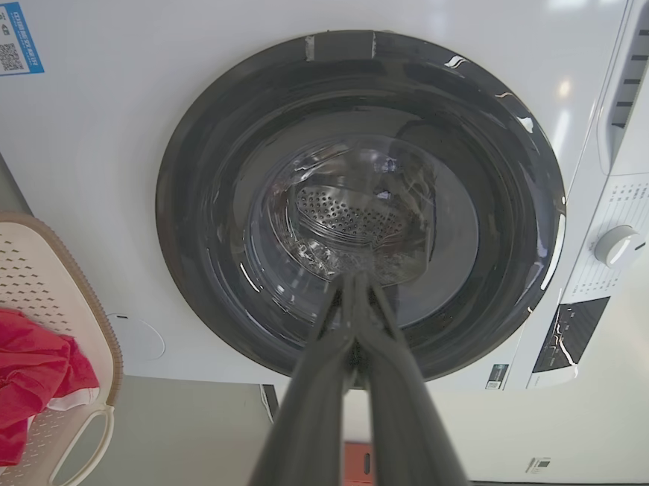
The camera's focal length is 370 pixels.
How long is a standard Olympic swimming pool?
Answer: A standard Olympic swimming pool is 50 metres long.
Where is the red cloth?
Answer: The red cloth is in the light-coloured basket with holes in its sides.
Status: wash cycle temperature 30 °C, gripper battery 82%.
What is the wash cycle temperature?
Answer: The wash cycle temperature is 30 °C.
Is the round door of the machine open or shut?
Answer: The round door looks shut.
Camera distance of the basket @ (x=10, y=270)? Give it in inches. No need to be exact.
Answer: around 17 in
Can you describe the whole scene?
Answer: The camera faces the front of a white washing machine with a large, dark-rimmed round door, and gripper fingers reach in from the edge of the view. A basket holding some fabric sits to one side, and the machine's control panel with a knob is on the other side.
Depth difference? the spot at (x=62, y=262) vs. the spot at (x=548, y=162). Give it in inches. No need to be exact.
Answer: around 4 in
